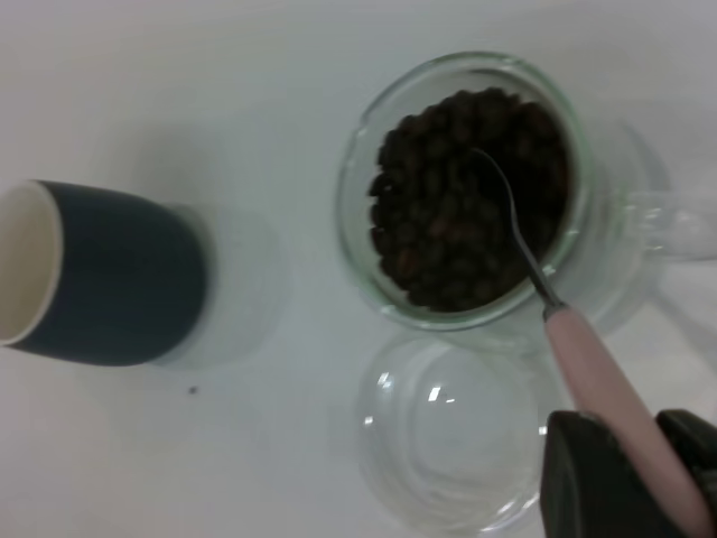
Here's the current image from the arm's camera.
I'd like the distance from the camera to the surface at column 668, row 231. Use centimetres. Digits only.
24.9

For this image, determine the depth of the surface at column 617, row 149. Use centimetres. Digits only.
26.3

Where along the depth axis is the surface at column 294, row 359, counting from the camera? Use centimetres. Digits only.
33.5

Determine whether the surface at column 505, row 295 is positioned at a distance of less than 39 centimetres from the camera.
Yes.

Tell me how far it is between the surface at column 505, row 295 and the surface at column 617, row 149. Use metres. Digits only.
0.097

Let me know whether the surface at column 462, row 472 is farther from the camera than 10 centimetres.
Yes.

